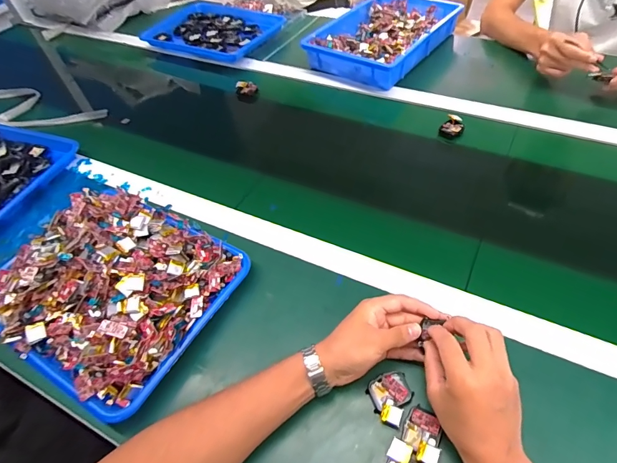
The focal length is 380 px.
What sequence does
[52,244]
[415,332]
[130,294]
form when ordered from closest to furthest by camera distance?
[415,332]
[130,294]
[52,244]

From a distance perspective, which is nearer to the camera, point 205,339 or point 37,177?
point 205,339

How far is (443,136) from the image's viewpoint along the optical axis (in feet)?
2.279

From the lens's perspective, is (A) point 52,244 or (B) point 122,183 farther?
(B) point 122,183

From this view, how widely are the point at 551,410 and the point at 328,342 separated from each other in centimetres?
25.5

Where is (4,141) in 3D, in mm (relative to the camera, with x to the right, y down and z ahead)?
(-578, -172, 785)

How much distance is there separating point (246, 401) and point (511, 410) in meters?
0.254

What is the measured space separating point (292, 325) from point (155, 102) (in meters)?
1.034

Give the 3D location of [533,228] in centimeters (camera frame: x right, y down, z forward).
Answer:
(61.6, -0.9, 98.0)

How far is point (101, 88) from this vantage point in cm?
135.5

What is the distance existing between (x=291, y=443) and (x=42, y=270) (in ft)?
1.280

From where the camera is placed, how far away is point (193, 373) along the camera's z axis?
479 millimetres

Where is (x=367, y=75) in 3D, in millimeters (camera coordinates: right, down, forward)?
(127, -327, 785)

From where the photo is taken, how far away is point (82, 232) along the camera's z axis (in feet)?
1.725

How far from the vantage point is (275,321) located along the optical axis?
51.7 cm

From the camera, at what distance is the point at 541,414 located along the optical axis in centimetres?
38.9

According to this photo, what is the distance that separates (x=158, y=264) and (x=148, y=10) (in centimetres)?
97.9

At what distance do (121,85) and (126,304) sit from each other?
101.6 cm

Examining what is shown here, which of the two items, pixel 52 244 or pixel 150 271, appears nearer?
pixel 150 271

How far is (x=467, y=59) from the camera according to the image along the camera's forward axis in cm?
83.4

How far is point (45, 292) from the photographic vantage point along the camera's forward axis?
514 mm

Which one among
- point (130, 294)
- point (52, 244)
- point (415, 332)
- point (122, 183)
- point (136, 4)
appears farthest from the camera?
point (136, 4)

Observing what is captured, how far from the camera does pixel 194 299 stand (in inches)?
19.64
